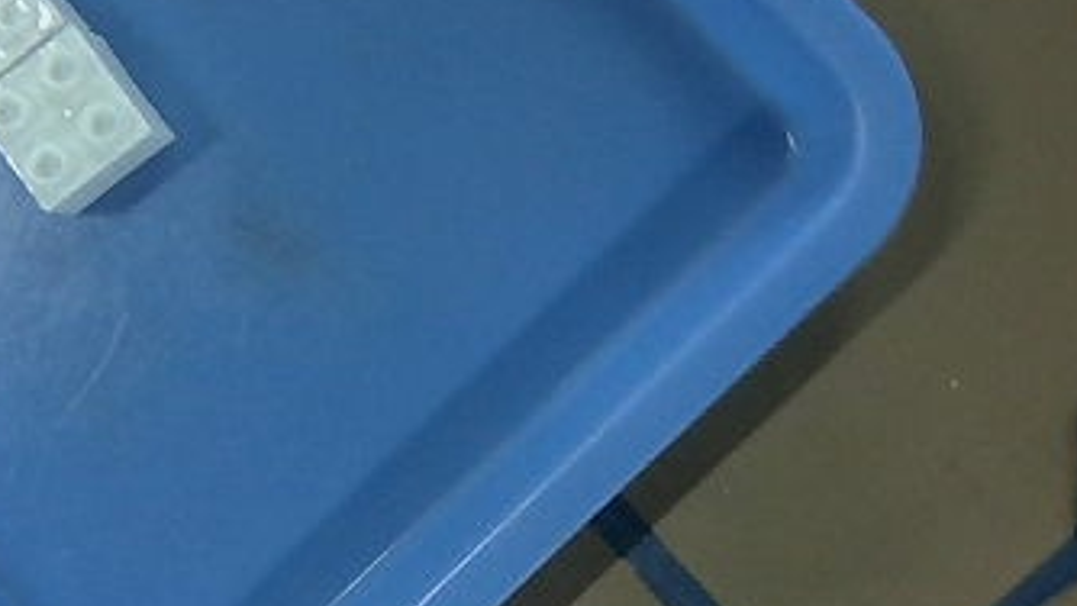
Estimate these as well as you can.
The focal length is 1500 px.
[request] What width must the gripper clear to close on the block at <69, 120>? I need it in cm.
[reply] Close to 3.5 cm.
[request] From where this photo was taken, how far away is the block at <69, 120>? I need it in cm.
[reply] 35.1 cm, roughly.
